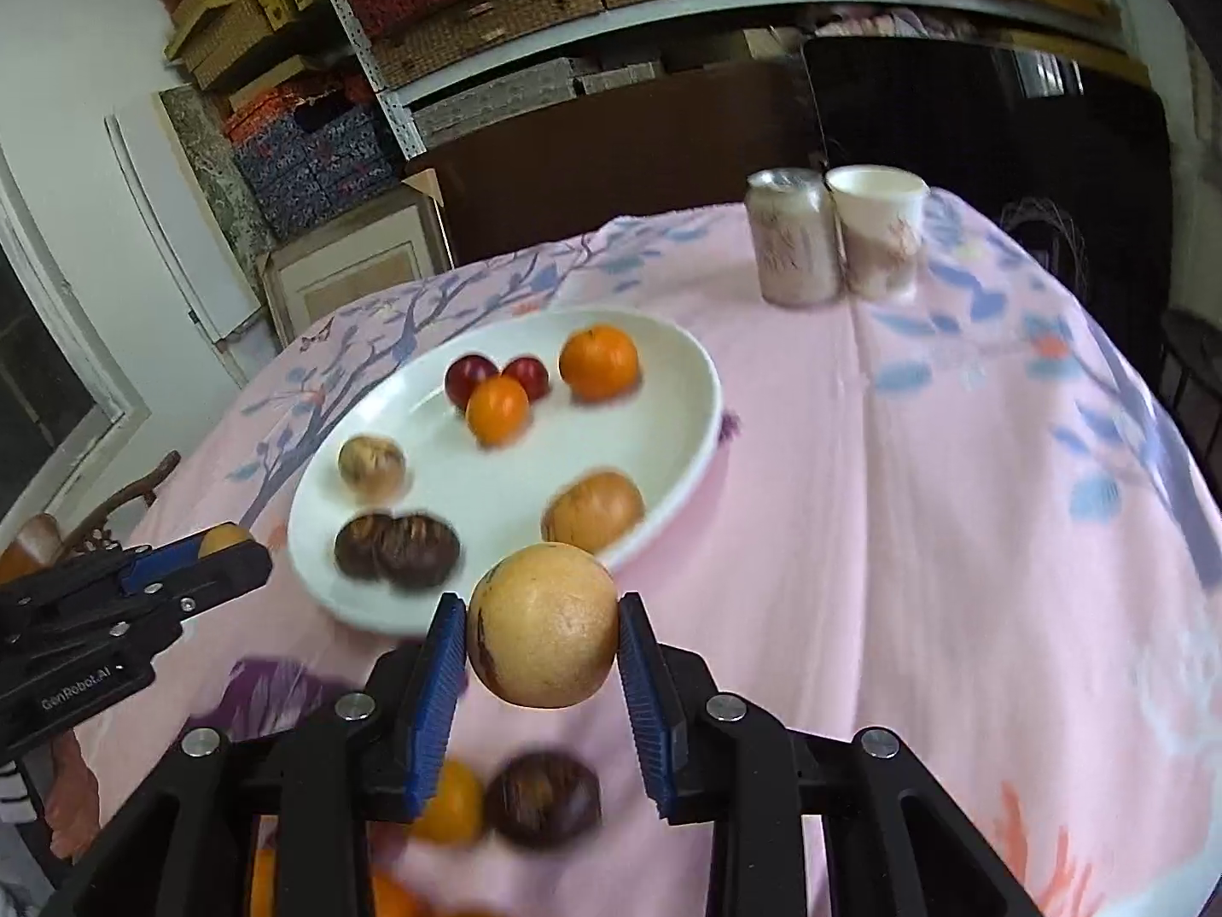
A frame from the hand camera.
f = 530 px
If this picture were rotated 90 degrees clockwise, which of the pale speckled fruit at <541, 616> or the orange fruit at <598, 361> would be further left?
Answer:
the pale speckled fruit
If a second camera were placed far out along the first camera's view direction, facing back at it, which object would it see as closer, the dark wrinkled fruit at <541, 801> or the red fruit at <475, 369>?
Answer:
the red fruit
